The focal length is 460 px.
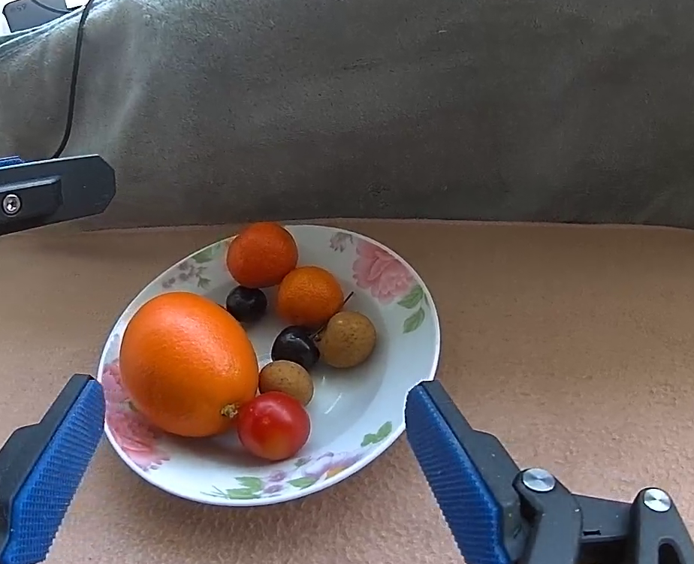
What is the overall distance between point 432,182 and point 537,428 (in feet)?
0.517

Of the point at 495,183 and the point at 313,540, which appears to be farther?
the point at 495,183

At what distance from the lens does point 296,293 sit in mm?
245

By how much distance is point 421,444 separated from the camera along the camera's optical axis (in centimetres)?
10.8

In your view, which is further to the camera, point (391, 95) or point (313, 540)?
point (391, 95)

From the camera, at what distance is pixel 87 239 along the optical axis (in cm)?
36.1

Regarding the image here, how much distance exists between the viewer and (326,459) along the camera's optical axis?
7.32 inches

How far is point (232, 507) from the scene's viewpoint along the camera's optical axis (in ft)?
0.631

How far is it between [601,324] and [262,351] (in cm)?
19.6

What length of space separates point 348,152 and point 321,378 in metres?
0.133

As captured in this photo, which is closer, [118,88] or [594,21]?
[594,21]

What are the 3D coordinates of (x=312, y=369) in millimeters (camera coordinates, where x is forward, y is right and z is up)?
(242, -17, -46)

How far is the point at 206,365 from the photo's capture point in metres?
0.189

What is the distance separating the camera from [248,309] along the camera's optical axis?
26.5cm

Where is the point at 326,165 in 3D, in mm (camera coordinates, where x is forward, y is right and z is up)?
(279, -12, 71)

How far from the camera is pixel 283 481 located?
178 mm

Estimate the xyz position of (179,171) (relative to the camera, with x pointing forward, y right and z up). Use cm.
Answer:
(28.1, -10.8, 7.2)

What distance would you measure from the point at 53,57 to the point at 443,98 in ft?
0.871

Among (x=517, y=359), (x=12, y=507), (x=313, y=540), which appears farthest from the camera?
(x=517, y=359)

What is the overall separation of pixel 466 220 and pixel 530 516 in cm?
24.7

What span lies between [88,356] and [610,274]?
0.340m

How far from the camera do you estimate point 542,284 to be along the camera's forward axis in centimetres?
26.2

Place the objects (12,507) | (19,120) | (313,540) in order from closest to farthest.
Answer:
(12,507) < (313,540) < (19,120)
